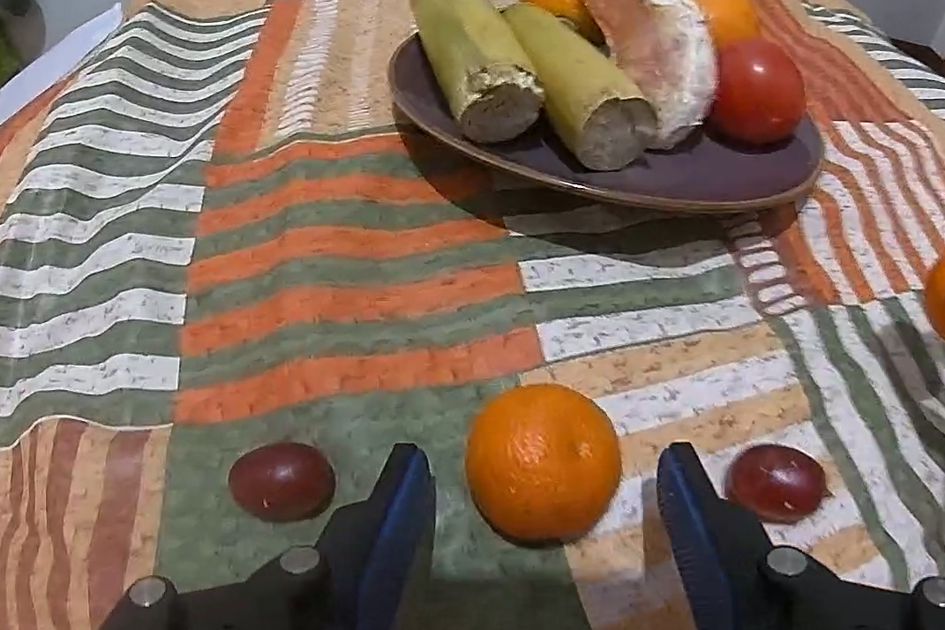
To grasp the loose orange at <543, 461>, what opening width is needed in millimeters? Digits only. 36
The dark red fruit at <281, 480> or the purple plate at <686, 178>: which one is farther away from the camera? purple plate
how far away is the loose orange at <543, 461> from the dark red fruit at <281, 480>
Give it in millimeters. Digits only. 66
